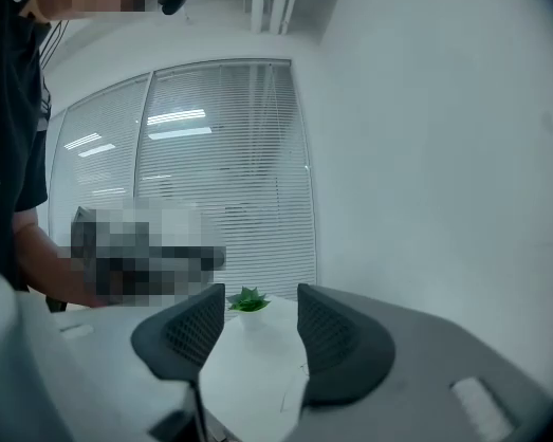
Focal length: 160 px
From where the camera stands, is point column 343, row 105 or the small green plant located at column 250, row 299 closer?
the small green plant located at column 250, row 299
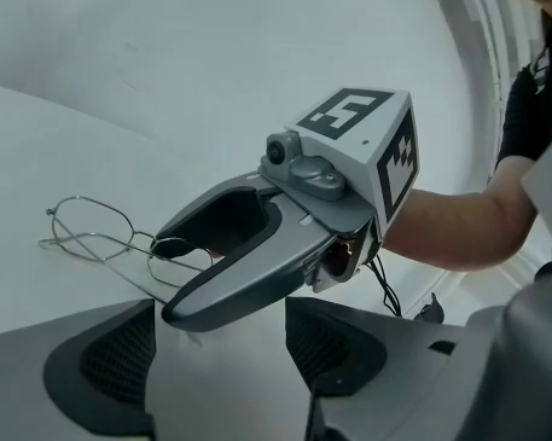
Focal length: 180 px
From where the camera stands, is point column 325, row 133 or point column 249, row 195 closer?
point column 325, row 133
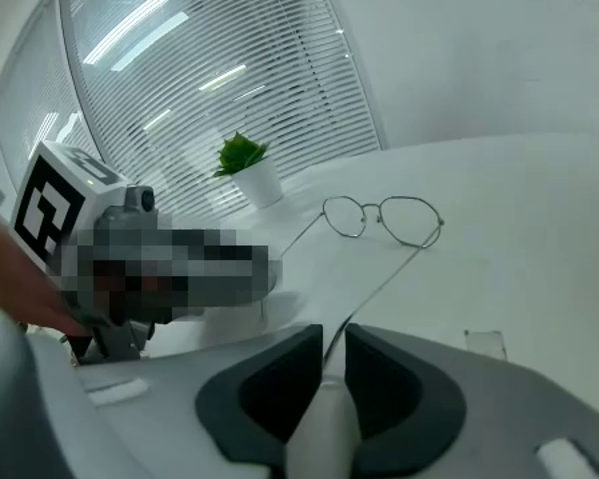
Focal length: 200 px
From where the camera stands, is point column 166, row 139 or point column 358, row 220 closer?
point column 358, row 220
